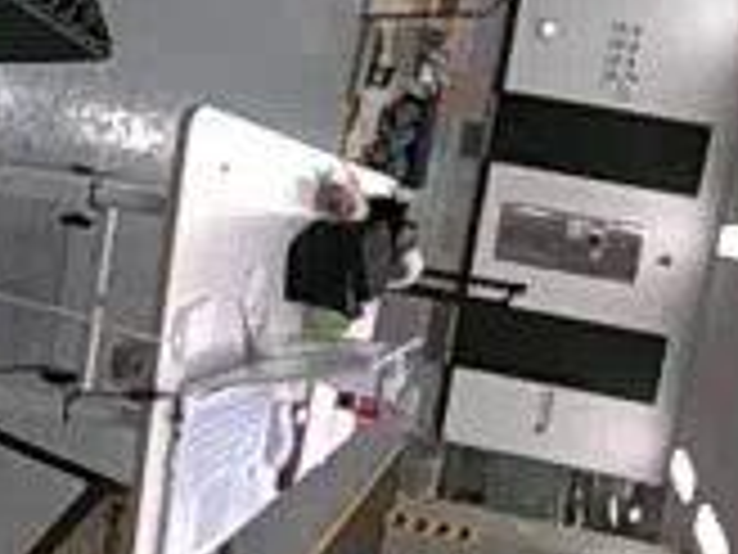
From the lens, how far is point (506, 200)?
9461 mm

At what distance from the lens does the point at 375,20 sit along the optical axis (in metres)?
4.673

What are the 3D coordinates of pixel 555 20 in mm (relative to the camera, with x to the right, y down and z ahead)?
(1813, -2465, 9399)

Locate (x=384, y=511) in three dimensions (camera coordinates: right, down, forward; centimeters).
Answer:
(14.0, 190.6, 784.4)

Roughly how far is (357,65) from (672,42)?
18.829ft

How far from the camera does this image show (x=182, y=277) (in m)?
1.131

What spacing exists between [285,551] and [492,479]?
4505 mm

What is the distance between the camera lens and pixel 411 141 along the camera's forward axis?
5.443 metres

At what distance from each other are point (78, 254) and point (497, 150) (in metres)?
7.465

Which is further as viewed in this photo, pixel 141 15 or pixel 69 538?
pixel 141 15

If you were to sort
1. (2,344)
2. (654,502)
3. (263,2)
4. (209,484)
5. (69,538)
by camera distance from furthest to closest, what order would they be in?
(654,502) → (263,2) → (2,344) → (69,538) → (209,484)

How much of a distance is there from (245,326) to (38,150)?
102.8 cm

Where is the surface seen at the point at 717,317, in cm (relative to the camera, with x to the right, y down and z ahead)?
(315.5, 36.4, 853.6)

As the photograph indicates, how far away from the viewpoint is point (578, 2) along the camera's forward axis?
9.374m

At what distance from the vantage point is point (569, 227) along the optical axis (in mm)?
9383

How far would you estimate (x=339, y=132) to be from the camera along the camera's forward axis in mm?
4399

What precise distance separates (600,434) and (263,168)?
841.6cm

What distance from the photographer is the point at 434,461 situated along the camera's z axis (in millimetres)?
9349

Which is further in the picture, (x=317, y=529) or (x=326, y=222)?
(x=317, y=529)

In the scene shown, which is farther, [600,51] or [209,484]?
[600,51]

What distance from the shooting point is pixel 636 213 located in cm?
930.5

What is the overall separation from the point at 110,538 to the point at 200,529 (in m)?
0.528

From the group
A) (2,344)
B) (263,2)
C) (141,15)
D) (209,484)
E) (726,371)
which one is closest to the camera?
(209,484)
